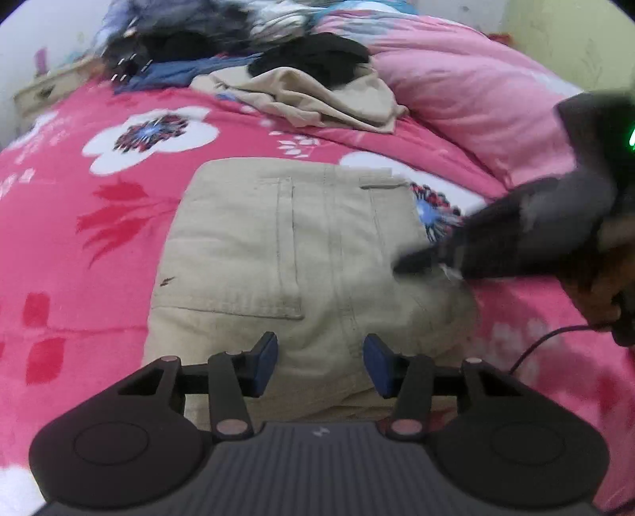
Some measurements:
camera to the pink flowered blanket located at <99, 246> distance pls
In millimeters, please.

About 220 mm.

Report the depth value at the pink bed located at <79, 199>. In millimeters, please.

Maybe 254 mm.

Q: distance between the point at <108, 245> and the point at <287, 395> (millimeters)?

216 mm or so.

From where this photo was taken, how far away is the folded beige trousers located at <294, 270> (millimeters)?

Approximately 181 mm.

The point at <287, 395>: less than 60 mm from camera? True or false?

false

